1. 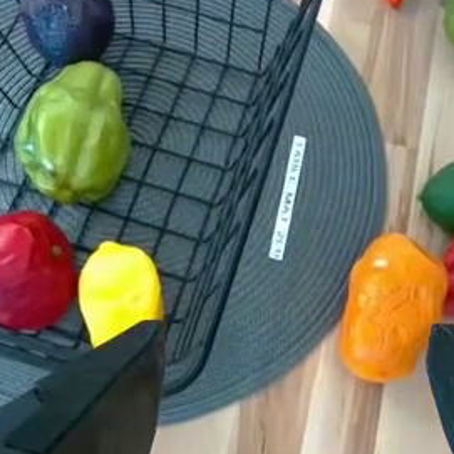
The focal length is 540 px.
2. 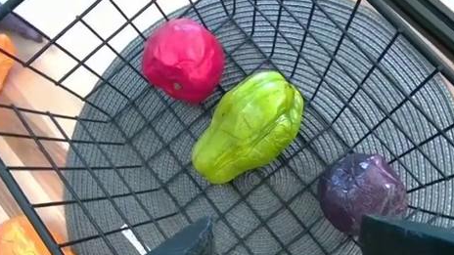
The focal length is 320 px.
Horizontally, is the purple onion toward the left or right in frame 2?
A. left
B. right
B

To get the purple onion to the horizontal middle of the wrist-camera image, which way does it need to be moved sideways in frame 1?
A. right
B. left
A

